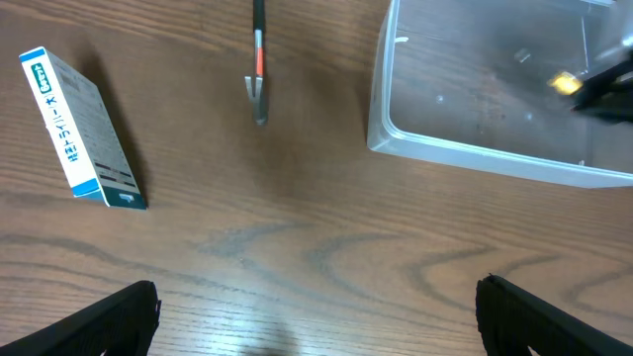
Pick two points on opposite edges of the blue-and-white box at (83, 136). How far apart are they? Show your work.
Real span ≈ 14.6 cm
Edges: (48, 50), (112, 206)
Apparent span = √((112 − 48)² + (206 − 50)²) = 169 px
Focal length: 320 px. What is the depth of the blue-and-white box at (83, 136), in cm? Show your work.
Depth = focal length × real span / apparent span = 320 × 14.6 / 169 = 27.6 cm
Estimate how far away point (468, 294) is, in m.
0.354
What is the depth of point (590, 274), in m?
0.378
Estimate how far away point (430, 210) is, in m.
0.365
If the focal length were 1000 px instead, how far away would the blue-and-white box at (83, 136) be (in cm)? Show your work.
Depth = focal length × real span / apparent span = 1000 × 14.6 / 169 = 86.4 cm
